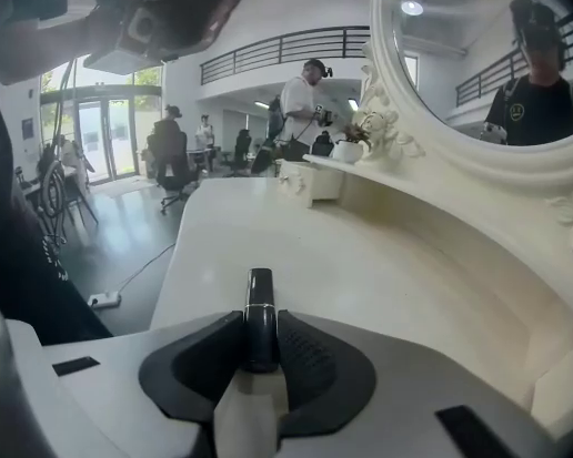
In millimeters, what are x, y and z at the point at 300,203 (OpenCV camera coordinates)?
(29, -53, 345)

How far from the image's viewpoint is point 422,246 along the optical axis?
0.814ft

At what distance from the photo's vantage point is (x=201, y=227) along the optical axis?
0.230 meters

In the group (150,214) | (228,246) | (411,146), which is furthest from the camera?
(150,214)

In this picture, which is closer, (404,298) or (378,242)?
(404,298)

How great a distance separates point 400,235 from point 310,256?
191 millimetres

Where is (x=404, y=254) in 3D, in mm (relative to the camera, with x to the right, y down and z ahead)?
(174, 37, 223)

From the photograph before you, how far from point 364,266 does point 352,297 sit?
0.056 meters

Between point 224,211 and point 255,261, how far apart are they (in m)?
0.149

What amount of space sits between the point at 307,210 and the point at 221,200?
180 millimetres

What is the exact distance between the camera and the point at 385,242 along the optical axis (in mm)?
249

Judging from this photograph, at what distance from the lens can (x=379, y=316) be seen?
131mm

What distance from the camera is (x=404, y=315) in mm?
132

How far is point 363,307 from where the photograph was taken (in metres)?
0.140

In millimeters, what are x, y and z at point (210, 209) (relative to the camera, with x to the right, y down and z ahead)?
(-141, -37, 291)

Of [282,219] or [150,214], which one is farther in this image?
[150,214]

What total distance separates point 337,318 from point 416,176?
31.8cm

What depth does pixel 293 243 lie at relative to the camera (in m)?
0.220

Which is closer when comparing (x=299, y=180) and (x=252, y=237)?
(x=252, y=237)

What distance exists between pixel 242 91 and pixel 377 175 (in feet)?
16.612

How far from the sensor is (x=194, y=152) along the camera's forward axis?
7.180ft

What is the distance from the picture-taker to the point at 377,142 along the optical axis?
1.135 feet

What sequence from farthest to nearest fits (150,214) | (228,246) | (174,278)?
(150,214) > (228,246) > (174,278)
